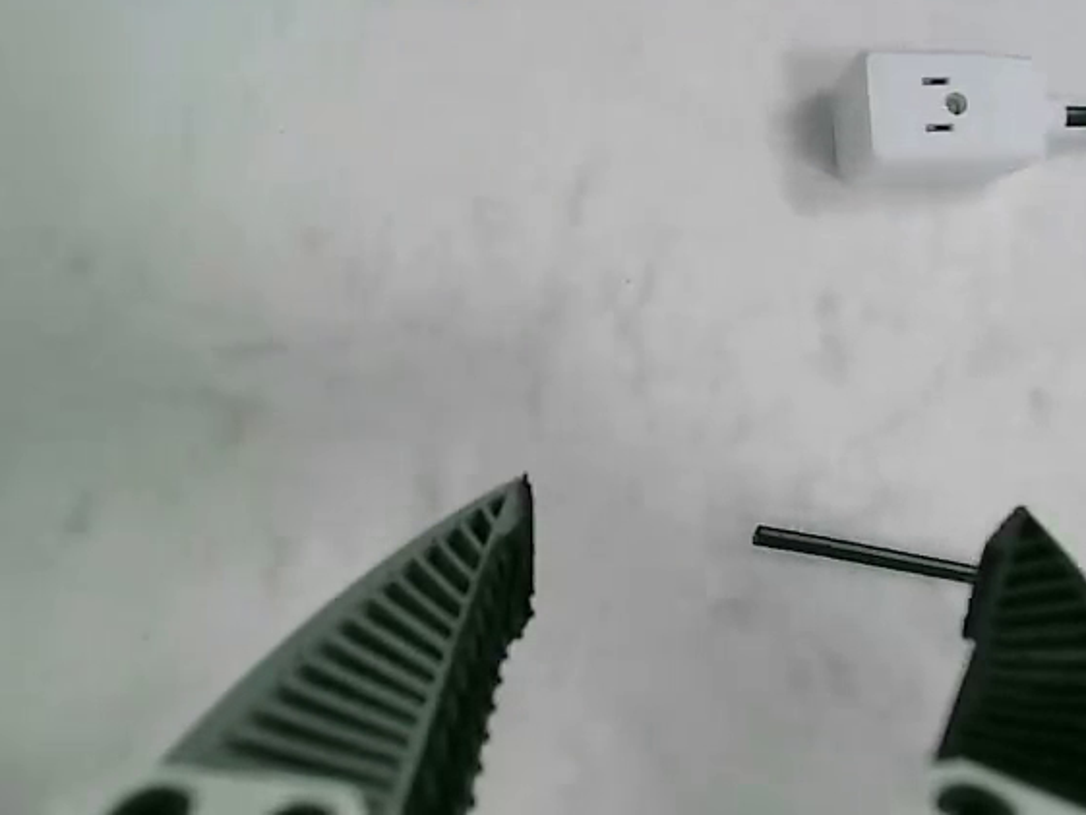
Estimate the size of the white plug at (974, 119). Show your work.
Actual span ≈ 5.8 cm
Edge pixels: (835, 119), (1061, 119)
Span in the image = 1061 − 835 = 226 px
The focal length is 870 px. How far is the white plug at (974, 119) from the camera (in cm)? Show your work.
Distance from the camera = focal length × actual span ÷ span in the image = 870 × 5.8 ÷ 226 = 22.3 cm
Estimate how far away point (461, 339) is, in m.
0.22
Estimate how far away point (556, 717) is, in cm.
20.5
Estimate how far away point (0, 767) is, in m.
0.19
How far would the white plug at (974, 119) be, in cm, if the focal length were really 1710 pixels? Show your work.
Distance from the camera = focal length × actual span ÷ span in the image = 1710 × 5.8 ÷ 226 = 43.9 cm
